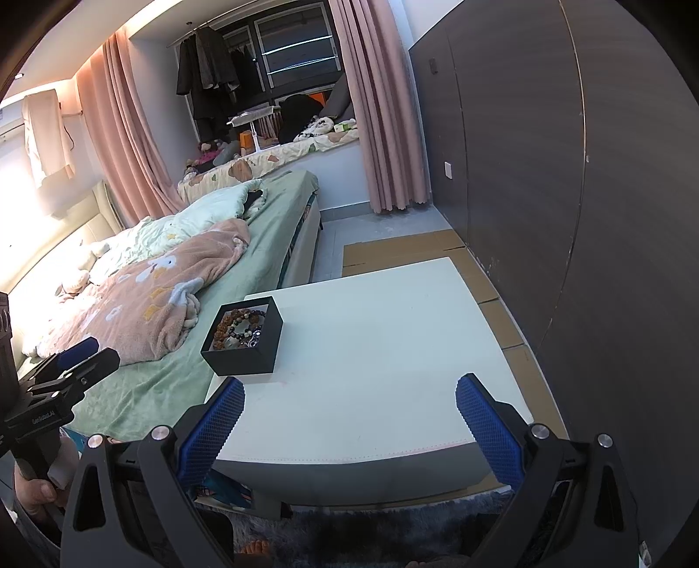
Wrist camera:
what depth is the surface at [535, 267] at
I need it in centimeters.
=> Looks like 70.3 cm.
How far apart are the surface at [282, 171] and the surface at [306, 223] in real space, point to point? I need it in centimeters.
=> Roughly 69.9 cm in a straight line.
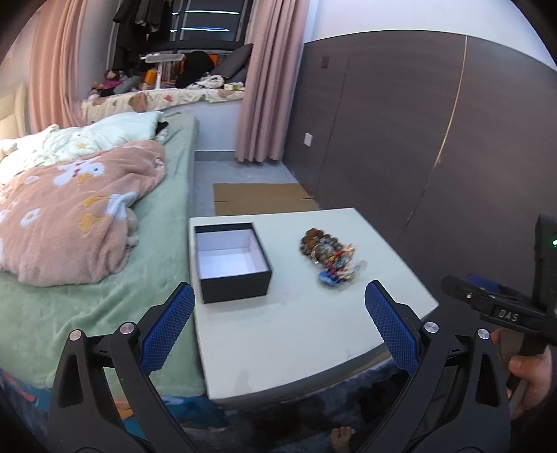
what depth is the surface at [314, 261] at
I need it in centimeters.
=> Looks like 41.2 cm.
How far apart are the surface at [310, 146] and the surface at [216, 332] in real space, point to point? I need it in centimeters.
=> Roughly 149.2 cm in a straight line.
